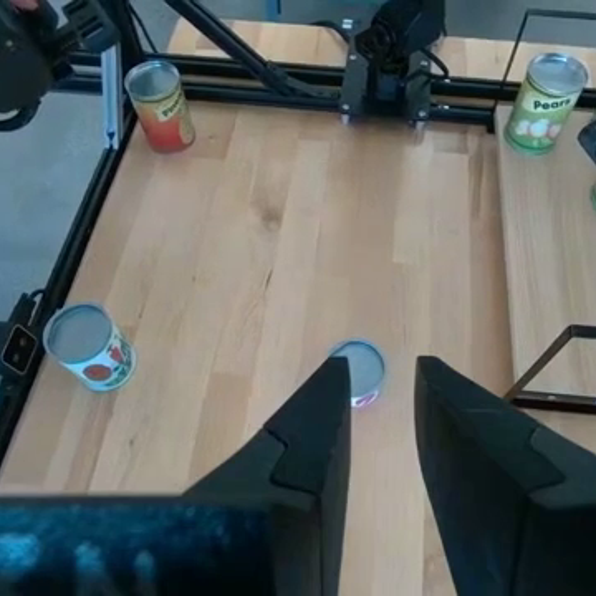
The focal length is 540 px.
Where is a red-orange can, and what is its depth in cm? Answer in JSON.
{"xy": [153, 80], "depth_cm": 67.4}
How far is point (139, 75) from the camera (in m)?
0.677
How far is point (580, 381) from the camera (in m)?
0.532
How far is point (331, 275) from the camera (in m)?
0.648
